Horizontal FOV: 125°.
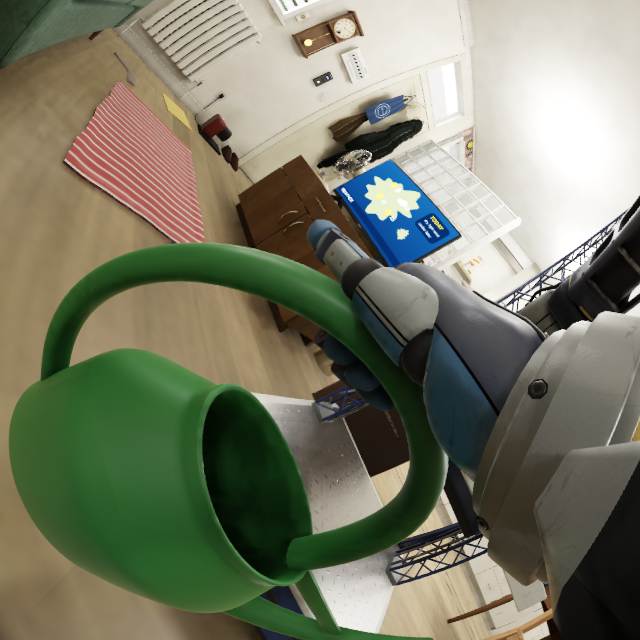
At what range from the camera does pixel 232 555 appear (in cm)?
9.6

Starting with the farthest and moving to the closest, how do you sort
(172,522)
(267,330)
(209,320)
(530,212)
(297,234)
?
(530,212) → (297,234) → (267,330) → (209,320) → (172,522)

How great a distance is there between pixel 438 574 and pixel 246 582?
2503 mm

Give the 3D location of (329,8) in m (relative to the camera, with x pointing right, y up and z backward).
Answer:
(0.080, 2.629, -1.476)

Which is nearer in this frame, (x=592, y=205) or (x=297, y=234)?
(x=297, y=234)

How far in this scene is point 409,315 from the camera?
8.1cm

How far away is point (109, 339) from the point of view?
469mm

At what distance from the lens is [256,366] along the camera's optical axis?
100.1 cm

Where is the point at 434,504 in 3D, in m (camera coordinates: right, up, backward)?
(0.054, -0.087, -0.113)

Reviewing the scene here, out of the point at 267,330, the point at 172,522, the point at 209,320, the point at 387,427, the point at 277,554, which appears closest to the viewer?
the point at 172,522

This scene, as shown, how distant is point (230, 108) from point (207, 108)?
8.36 inches

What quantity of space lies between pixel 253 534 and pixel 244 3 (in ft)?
9.448

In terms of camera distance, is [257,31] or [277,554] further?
[257,31]

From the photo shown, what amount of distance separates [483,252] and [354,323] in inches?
196.01

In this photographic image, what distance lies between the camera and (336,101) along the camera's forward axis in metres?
2.384

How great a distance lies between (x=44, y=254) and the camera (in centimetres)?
37.3

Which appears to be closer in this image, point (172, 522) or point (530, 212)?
point (172, 522)

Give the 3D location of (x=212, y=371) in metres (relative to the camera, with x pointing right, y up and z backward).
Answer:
(-0.290, -0.139, -0.749)

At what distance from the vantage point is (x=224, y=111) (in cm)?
209.5

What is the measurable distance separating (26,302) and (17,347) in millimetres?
86

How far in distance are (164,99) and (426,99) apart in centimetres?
278.6

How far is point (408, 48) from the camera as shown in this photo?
6.470ft

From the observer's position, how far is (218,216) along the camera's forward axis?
1.407 m
